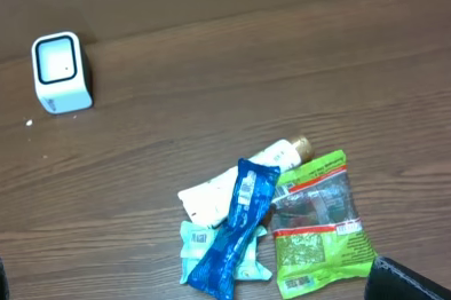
Operator: Can you estimate how wide the long packet @ 326,254 actually is? Report lengths in millimetres. Reply in plain English.
Robot: The long packet @ 326,254: about 112 mm.
Operator: Distance of the blue bar wrapper @ 212,275 relative to the long packet @ 326,254? Report lengths in millimetres. Reply in plain English.
Robot: They're about 153 mm apart.
